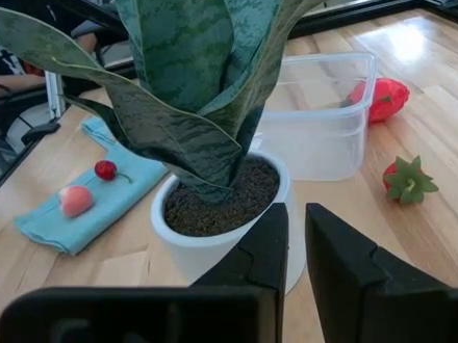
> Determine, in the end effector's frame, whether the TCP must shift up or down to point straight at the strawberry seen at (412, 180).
Down.
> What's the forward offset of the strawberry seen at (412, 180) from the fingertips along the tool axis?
15.0 cm.
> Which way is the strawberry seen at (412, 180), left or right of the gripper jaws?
Right.
